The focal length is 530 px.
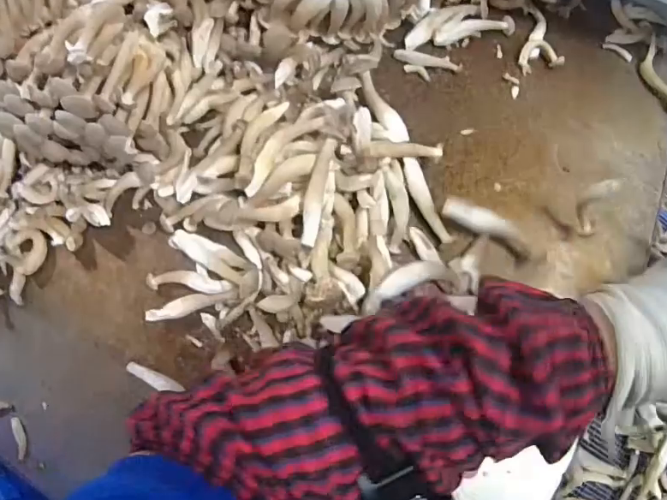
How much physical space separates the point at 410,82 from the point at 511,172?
0.472ft

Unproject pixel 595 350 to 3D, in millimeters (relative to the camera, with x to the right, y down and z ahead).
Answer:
(115, 42, 208)

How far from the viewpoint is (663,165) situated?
1.722 ft

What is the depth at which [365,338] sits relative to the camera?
26.3 cm

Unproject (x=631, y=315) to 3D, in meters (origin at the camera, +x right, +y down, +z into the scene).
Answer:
(0.138, 0.028, 0.214)

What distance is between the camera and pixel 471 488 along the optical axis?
441 millimetres

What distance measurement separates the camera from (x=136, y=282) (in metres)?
0.50

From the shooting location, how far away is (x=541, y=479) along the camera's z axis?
1.445 ft

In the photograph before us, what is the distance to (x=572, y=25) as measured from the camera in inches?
22.92

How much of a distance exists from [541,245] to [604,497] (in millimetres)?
337

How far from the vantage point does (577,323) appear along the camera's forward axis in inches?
8.51

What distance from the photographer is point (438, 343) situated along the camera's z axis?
0.23m

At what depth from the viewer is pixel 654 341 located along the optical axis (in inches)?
8.06

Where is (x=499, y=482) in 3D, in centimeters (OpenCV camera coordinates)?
(16.0, 21.4, 44.3)
